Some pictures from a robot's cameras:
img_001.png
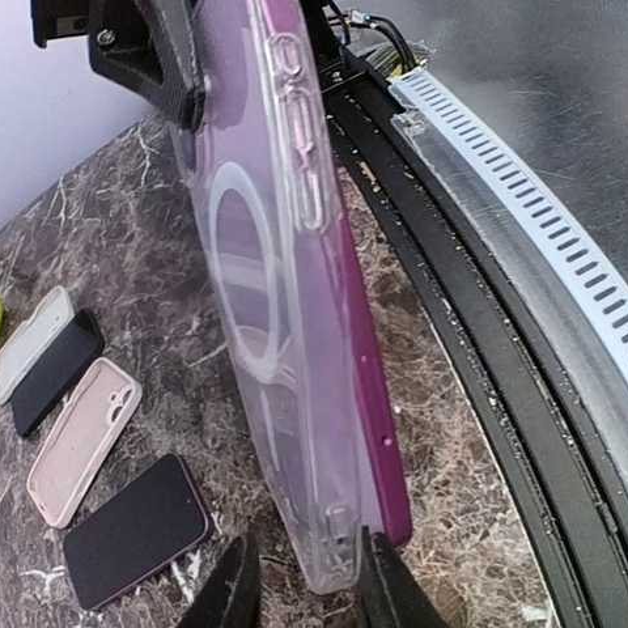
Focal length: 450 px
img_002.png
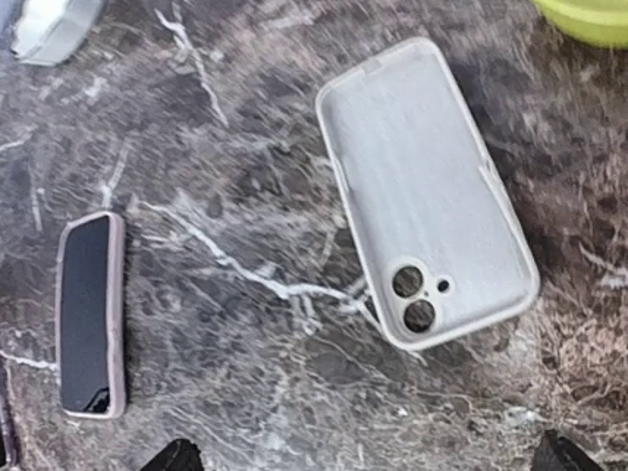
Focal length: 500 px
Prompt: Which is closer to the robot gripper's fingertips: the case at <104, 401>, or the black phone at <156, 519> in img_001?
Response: the black phone

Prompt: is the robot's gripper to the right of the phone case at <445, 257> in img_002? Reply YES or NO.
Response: NO

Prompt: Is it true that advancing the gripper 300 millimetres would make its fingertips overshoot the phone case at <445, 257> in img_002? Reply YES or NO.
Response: YES

